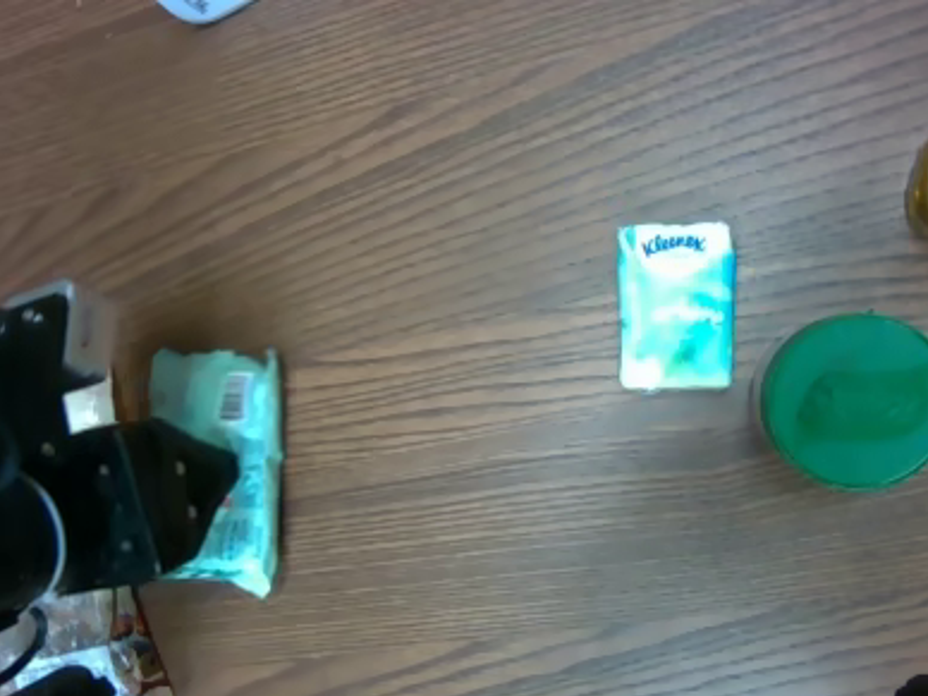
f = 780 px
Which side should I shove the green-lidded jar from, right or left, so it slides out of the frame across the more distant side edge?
right

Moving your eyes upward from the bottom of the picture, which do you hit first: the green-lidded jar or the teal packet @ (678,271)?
the green-lidded jar

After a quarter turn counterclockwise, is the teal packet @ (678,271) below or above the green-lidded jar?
below

